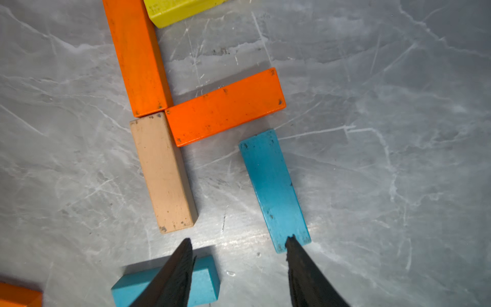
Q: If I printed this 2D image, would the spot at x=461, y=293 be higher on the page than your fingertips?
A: no
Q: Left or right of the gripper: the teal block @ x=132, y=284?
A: left
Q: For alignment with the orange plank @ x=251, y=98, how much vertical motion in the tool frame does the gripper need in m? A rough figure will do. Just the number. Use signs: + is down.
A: -0.06
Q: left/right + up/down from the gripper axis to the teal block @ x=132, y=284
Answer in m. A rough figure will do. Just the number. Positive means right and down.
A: (-0.10, 0.08)
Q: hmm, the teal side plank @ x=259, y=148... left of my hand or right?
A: right
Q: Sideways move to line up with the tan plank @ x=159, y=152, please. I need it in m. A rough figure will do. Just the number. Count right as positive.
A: -0.07
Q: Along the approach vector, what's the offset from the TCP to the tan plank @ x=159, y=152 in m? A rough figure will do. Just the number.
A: 0.06
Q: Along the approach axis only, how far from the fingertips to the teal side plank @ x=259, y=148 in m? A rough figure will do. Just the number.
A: 0.06
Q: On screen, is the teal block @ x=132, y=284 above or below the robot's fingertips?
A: below
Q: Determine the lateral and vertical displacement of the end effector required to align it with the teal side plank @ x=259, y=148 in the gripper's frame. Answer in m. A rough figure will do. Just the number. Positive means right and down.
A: (0.01, -0.03)
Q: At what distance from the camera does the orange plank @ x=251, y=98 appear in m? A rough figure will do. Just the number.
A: 0.13
